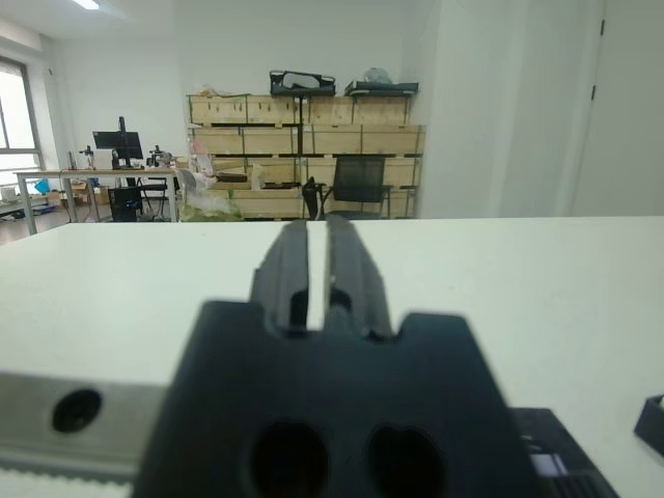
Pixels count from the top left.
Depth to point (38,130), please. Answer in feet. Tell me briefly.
Roughly 12.7 feet from the viewpoint.
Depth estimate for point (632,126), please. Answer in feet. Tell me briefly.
Depth: 6.2 feet.
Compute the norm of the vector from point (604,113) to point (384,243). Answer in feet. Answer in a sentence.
It comes to 8.9 feet.
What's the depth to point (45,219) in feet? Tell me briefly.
Around 11.8 feet.
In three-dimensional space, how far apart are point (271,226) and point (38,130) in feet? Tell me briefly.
About 16.4 feet, straight-line.
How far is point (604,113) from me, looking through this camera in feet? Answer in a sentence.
I'd estimate 6.9 feet.
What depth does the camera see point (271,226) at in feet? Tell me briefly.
Roughly 2.0 feet.
